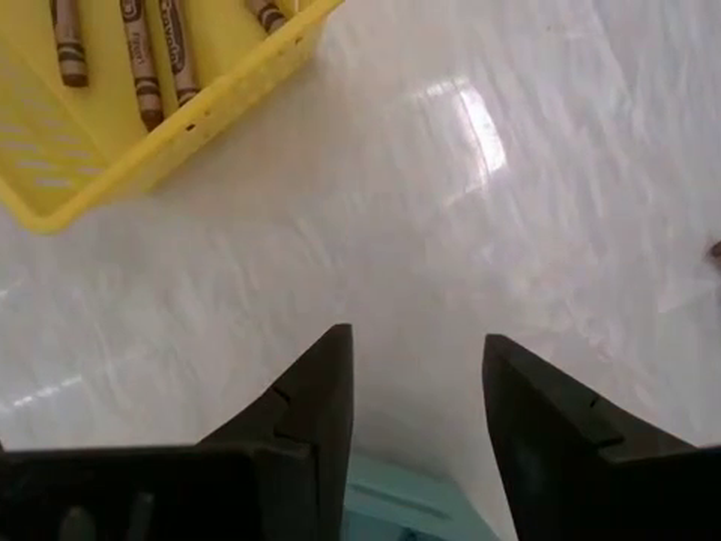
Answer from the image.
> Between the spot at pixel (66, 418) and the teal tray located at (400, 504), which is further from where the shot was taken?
the spot at pixel (66, 418)
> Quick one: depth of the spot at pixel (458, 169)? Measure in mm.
approximately 192 millimeters
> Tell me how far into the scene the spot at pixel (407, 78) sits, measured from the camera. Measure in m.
approximately 0.191 meters
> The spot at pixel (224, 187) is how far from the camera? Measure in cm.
approximately 19.2 centimeters
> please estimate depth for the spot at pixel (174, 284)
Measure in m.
approximately 0.192 meters
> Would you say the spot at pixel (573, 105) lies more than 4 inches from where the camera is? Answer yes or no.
yes
